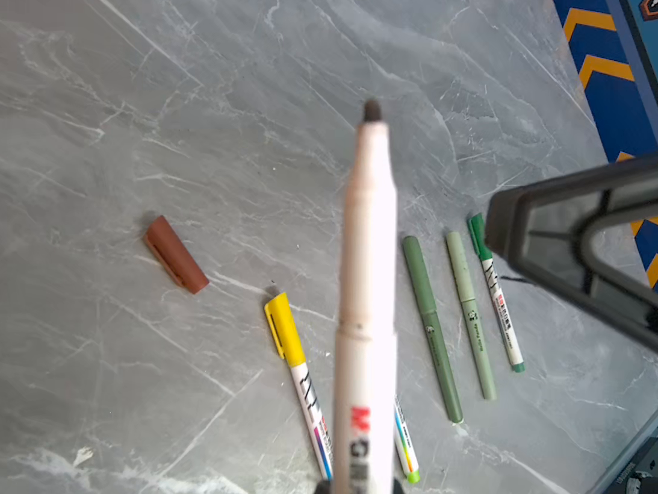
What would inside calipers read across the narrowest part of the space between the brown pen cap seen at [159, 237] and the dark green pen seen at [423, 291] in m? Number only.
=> 0.157
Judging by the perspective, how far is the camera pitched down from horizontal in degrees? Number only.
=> 54
